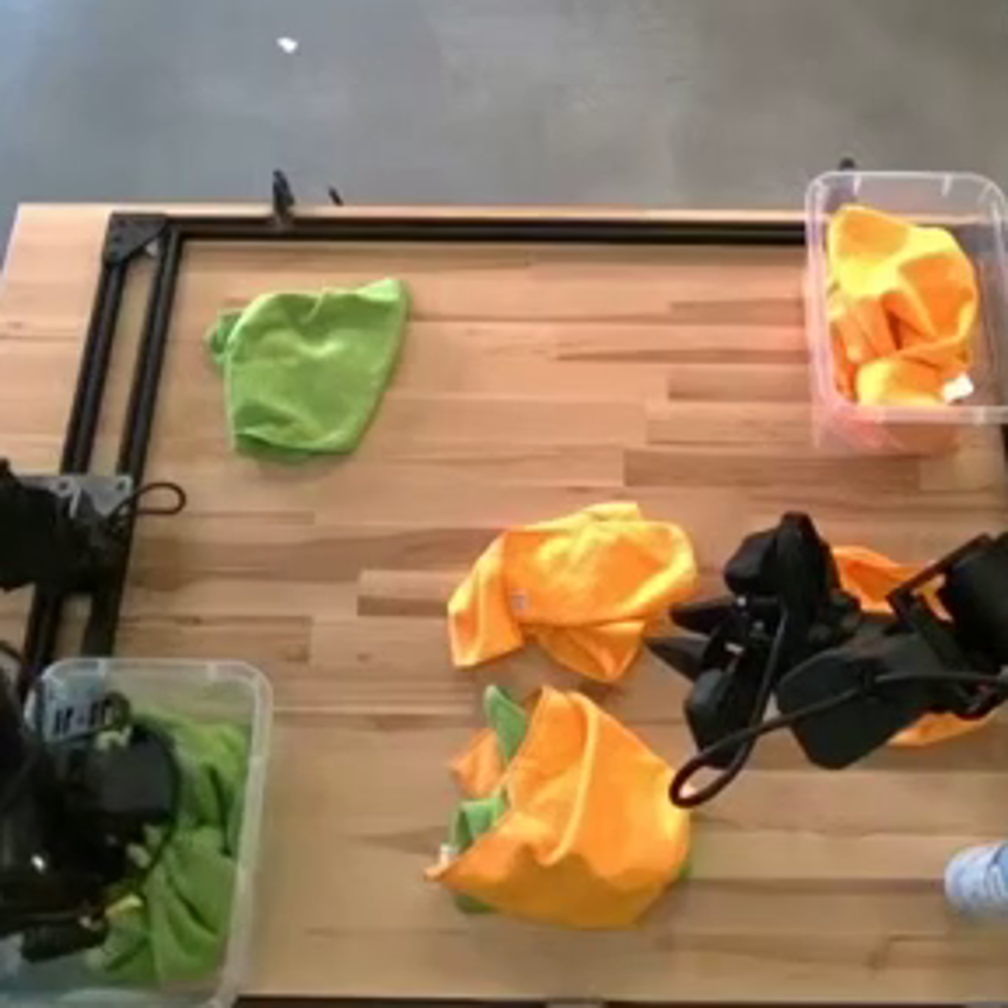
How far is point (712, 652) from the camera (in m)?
0.71
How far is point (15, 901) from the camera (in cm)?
63.2
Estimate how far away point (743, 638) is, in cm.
77.1
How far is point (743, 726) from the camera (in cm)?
67.3
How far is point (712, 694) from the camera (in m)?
0.66
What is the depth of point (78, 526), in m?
0.93
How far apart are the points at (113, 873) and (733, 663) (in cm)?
44.4
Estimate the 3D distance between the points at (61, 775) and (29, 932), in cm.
9.9
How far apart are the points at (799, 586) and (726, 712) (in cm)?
9.0
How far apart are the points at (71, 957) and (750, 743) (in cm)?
45.3
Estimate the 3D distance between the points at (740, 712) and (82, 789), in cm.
43.4
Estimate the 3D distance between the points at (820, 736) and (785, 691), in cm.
10.9
